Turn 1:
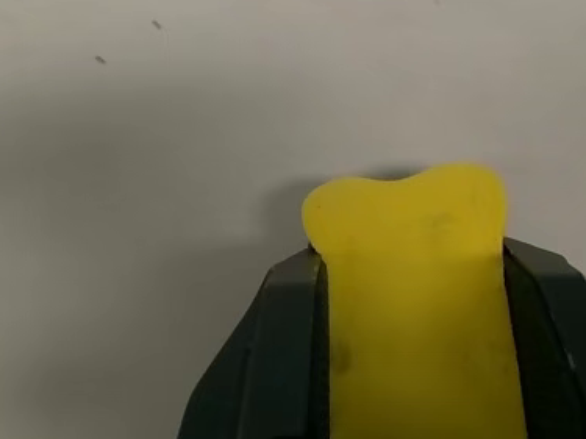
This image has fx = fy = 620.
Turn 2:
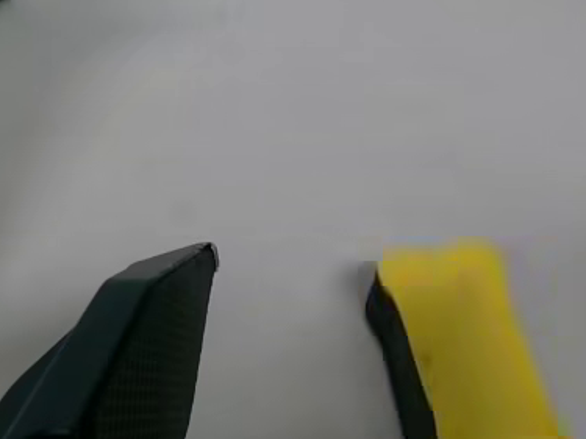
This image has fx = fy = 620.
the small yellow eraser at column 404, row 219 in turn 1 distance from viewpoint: 92 mm
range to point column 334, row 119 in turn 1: 121 mm
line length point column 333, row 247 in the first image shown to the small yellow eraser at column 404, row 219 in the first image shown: 11 mm
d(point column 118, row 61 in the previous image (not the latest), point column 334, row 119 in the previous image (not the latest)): 46 mm
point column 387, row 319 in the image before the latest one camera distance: 86 mm
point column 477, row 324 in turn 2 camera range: 156 mm
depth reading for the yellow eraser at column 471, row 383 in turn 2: 147 mm
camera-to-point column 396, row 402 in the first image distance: 81 mm
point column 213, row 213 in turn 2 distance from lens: 196 mm
